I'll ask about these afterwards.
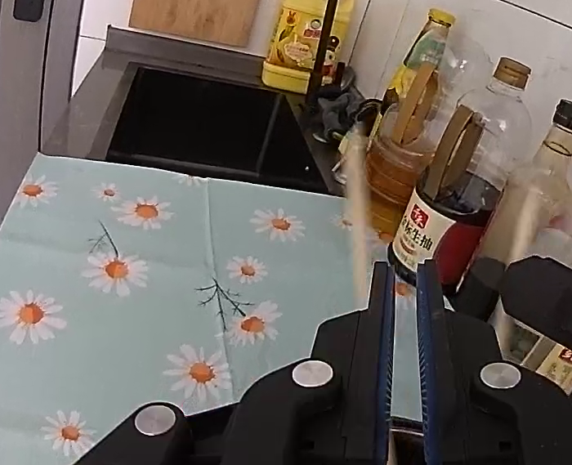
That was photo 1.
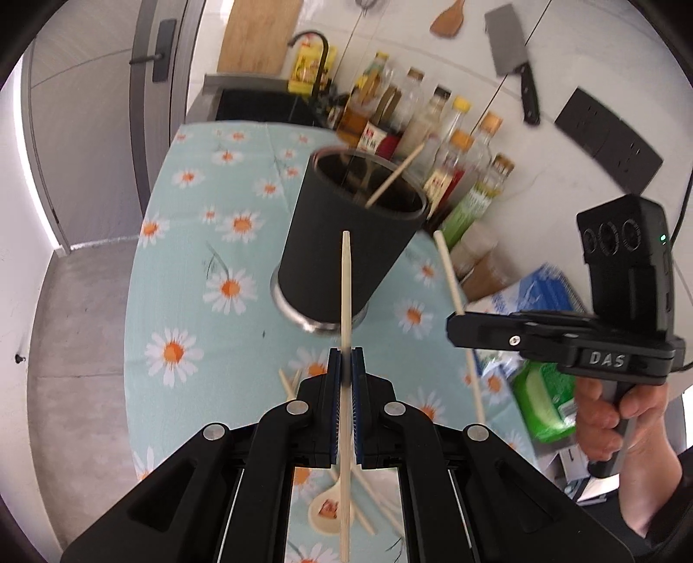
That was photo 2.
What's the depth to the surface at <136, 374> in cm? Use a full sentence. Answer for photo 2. The distance from the camera to the surface at <136, 374> is 18.9 cm.
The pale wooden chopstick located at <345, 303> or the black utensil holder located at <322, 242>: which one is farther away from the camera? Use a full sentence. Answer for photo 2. Of the pale wooden chopstick located at <345, 303> and the black utensil holder located at <322, 242>, the more remote from the camera is the black utensil holder.
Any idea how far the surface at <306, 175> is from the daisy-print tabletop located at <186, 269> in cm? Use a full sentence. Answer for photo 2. Between the surface at <306, 175> and the daisy-print tabletop located at <186, 269>, the distance is 18.9 cm.
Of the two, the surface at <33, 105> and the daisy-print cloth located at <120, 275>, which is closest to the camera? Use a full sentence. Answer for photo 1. Between the surface at <33, 105> and the daisy-print cloth located at <120, 275>, the one closer to the camera is the daisy-print cloth located at <120, 275>.
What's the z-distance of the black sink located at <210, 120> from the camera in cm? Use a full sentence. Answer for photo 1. From where the picture was taken, the black sink located at <210, 120> is about 99.6 cm away.
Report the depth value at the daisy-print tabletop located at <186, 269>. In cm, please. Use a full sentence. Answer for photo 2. Measured from the camera, the daisy-print tabletop located at <186, 269> is 27.5 cm away.
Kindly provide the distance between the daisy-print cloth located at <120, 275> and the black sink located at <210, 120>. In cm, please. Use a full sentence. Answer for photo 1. The straight-line distance between the daisy-print cloth located at <120, 275> and the black sink located at <210, 120> is 60.8 cm.
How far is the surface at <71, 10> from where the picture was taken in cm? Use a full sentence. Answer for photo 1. The range from the camera to the surface at <71, 10> is 92.0 cm.
